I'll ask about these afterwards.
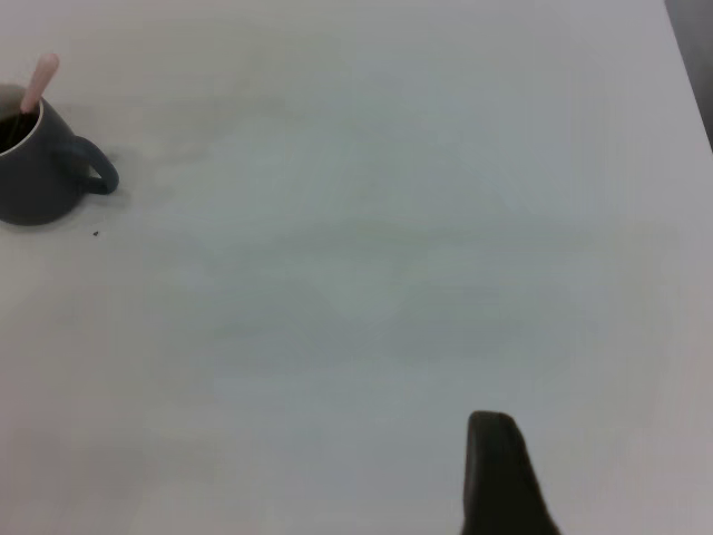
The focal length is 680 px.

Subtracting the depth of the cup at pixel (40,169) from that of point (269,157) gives 8.7 cm.
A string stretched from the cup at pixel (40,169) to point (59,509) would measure 25.2 cm.
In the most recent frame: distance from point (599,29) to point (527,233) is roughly 26.4 cm
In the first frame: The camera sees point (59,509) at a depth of 46.1 cm.
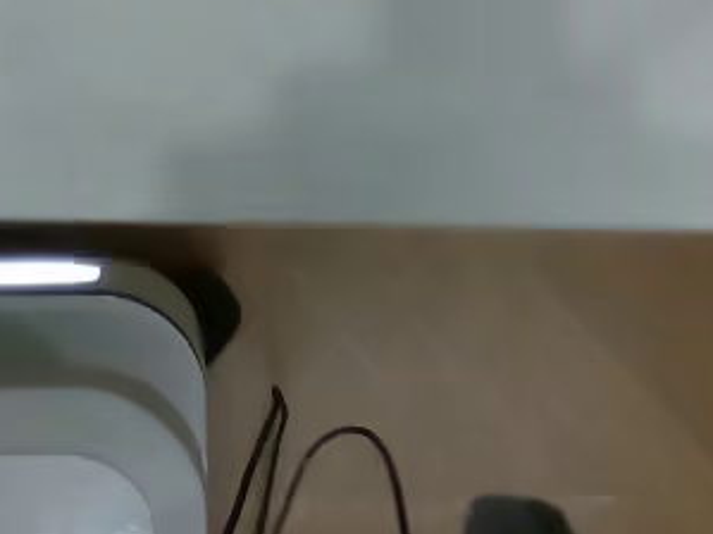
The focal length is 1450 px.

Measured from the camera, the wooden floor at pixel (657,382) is 109.9 cm away.
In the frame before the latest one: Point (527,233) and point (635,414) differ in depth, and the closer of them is point (635,414).
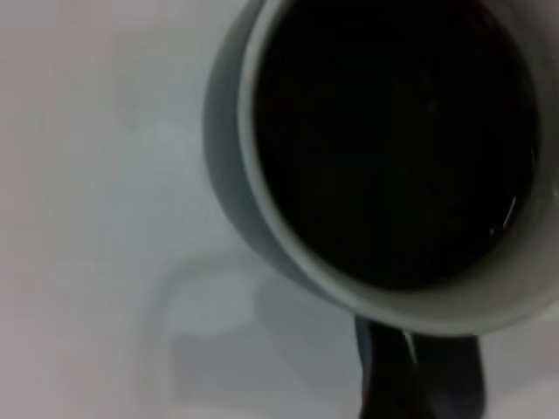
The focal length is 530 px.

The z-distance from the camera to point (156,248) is 19.5 cm.
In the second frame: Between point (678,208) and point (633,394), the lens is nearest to point (678,208).
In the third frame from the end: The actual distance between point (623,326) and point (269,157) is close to 33.0 cm.
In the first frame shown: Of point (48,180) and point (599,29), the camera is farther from point (599,29).
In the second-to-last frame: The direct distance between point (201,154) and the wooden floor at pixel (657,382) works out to 74.2 cm.
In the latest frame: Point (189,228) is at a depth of 19.6 cm.
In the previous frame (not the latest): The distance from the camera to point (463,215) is 42.8 cm.
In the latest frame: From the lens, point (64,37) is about 18.2 cm away.
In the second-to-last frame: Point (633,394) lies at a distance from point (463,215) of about 70.0 cm.
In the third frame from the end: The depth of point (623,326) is 51.9 cm.
